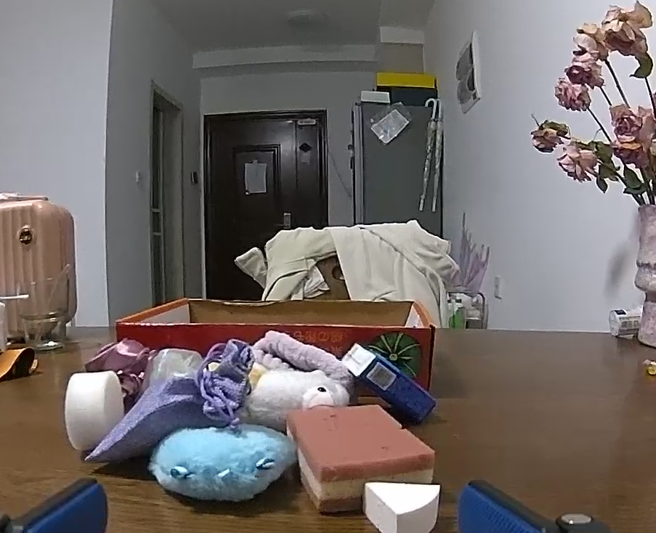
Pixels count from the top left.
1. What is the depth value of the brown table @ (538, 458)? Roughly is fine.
36 cm.
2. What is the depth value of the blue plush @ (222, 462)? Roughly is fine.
28 cm.
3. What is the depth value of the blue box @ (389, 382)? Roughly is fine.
43 cm.
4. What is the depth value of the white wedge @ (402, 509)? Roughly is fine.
25 cm.
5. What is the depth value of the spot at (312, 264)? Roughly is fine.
146 cm.
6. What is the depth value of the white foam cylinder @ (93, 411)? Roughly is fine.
34 cm.
